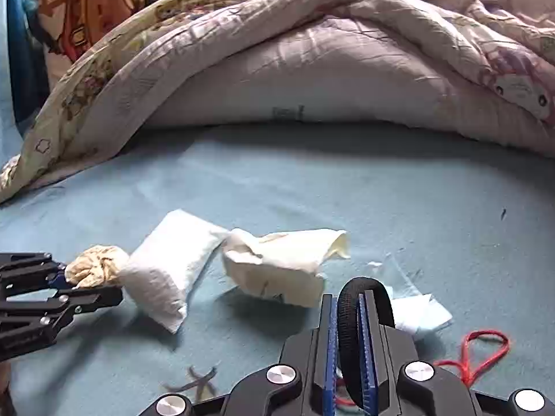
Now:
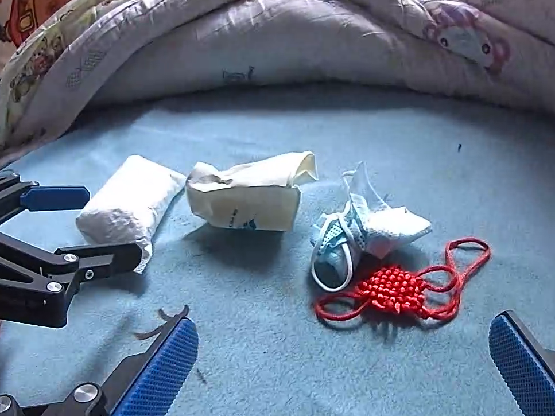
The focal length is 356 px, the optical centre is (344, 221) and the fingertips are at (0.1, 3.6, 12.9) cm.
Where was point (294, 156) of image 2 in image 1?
[327, 234]
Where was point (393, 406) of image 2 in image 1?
out of view
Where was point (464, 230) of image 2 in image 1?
[487, 319]
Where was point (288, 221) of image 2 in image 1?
[313, 300]
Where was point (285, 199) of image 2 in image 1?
[313, 282]
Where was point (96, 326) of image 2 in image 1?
[131, 372]
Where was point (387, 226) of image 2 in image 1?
[406, 320]
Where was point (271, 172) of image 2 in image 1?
[301, 252]
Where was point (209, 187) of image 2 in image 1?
[242, 258]
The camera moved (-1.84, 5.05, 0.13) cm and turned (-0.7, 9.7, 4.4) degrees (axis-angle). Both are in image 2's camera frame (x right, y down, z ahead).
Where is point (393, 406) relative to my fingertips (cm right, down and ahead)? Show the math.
Same point in image 1: out of view, so can't triangulate
Estimated depth ~ 14.5 cm
Right of the camera ~ 2.2 cm
Down from the camera ~ 8.4 cm
From the fingertips = (right, down, depth) - fingertips = (2.2, 8.4, 14.5) - (0.1, 3.6, 12.9) = (2.1, 4.8, 1.6) cm
Would closing now pinch that exact spot? no
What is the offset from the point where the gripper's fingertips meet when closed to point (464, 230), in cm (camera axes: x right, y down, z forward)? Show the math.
Same point in image 1: (487, 319)
Lens distortion: too large to triangulate
Estimated depth ~ 23.4 cm
Right of the camera ~ 8.2 cm
Down from the camera ~ 0.7 cm
From the fingertips = (right, down, depth) - fingertips = (8.2, 0.7, 23.4) - (0.1, 3.6, 12.9) = (8.1, -2.9, 10.5) cm
Would closing now pinch that exact spot? no
